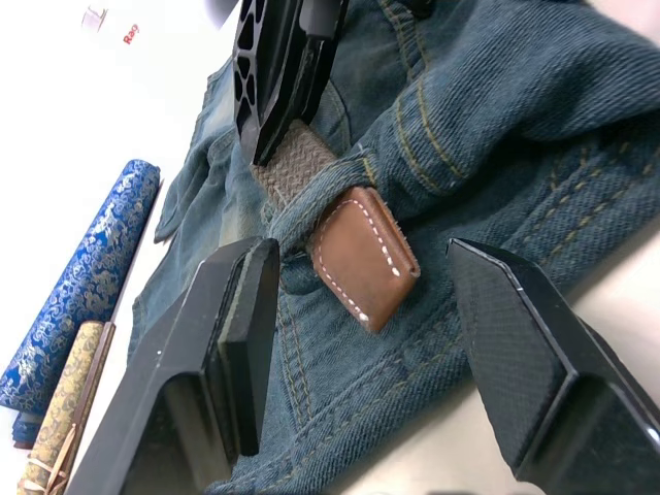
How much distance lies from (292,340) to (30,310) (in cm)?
53.5

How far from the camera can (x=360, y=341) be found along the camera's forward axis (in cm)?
13.9

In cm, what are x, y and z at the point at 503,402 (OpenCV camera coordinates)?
(3.1, 2.7, 7.0)

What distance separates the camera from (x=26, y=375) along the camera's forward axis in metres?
0.46

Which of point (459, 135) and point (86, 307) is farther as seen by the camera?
point (86, 307)

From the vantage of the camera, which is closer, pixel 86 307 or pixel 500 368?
pixel 500 368

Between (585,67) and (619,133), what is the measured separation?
0.73 inches

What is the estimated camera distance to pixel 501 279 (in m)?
0.07

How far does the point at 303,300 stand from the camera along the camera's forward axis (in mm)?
170

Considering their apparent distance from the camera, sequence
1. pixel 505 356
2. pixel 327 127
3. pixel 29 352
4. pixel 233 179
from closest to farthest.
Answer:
pixel 505 356, pixel 327 127, pixel 233 179, pixel 29 352

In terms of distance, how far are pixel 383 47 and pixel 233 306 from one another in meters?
0.16

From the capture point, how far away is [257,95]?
15.1 cm

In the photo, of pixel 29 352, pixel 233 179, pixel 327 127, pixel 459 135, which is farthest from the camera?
pixel 29 352

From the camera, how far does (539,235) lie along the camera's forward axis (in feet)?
0.33

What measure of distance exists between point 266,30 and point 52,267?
572mm

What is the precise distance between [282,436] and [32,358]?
18.48 inches

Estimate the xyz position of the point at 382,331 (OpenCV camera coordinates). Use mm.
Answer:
(17, 27, 132)

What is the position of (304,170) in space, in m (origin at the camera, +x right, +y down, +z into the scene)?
(-0.009, -0.029, 0.152)

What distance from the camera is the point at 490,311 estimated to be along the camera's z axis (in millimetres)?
76

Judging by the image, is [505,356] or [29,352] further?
[29,352]

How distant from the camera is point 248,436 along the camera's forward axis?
6.5 cm

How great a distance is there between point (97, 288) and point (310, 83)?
500 millimetres

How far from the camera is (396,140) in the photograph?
11.7cm
